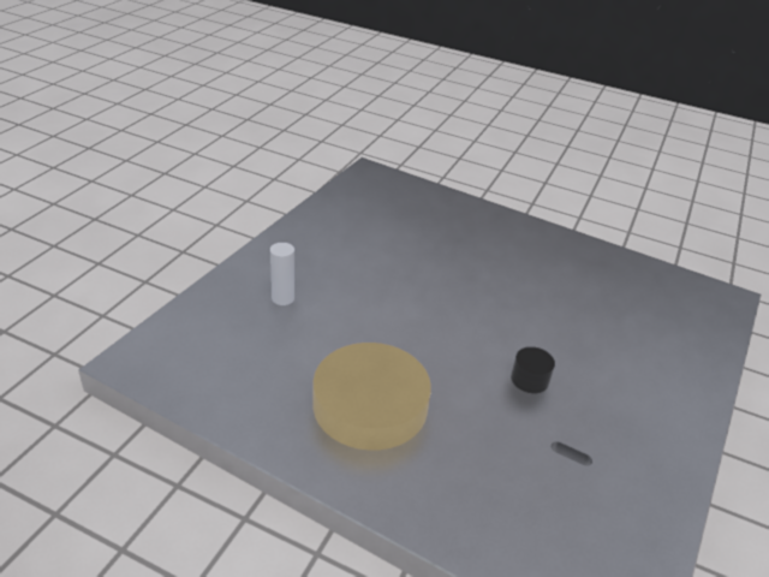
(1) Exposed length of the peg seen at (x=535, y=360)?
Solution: About 0.4 inches.
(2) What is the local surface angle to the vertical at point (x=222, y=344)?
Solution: About 90 degrees.
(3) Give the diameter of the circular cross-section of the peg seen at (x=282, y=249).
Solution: About 0.4 inches.
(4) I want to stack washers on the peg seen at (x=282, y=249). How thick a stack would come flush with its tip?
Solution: About 1.0 inches.
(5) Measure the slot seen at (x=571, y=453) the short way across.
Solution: About 0.2 inches.
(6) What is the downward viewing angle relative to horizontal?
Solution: About 39 degrees.
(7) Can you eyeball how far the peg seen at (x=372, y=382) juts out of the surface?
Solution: About 0.4 inches.
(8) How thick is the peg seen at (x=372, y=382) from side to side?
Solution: About 1.6 inches.
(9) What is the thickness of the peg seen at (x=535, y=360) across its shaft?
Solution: About 0.6 inches.
